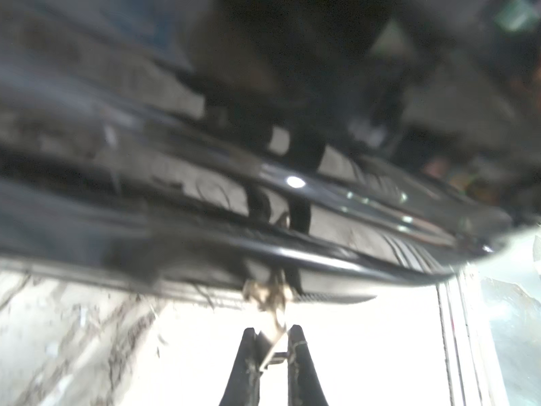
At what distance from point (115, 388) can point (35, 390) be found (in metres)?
0.037

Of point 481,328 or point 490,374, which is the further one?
point 481,328

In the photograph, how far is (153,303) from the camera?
154 mm

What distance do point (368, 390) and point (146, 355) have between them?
0.188 meters

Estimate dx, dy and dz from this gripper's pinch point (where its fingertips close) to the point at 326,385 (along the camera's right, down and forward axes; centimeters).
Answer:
(4.8, 8.8, 9.1)

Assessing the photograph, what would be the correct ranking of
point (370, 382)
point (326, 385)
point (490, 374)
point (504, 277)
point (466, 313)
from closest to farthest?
point (326, 385) → point (370, 382) → point (490, 374) → point (466, 313) → point (504, 277)

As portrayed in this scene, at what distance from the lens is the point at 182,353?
149mm

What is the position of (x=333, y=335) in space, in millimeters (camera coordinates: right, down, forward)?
(58, 114, 210)

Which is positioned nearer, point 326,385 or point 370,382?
point 326,385

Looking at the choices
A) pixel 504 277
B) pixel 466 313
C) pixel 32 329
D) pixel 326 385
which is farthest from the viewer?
pixel 504 277

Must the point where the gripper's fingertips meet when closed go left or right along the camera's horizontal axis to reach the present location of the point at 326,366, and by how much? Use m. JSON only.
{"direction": "right", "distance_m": 0.050}

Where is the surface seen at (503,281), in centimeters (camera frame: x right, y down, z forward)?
(42.2, 13.3, 42.2)

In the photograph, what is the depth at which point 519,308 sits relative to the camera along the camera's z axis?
0.405 meters

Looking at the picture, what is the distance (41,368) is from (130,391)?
0.047 meters

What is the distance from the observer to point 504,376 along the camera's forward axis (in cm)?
30.0

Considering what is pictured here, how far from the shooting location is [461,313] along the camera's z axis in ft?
1.045

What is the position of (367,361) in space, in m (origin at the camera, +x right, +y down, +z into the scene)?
(0.090, 0.139, 0.214)

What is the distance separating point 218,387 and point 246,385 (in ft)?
0.376

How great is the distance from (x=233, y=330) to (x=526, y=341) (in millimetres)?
485

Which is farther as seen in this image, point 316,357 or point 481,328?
point 481,328

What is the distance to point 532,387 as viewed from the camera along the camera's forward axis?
1.042 ft

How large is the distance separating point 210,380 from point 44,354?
0.095 m

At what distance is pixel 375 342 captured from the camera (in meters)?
0.229

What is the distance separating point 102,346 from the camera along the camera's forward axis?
132 millimetres

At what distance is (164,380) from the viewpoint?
0.139 meters

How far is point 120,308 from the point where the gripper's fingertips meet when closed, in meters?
0.109
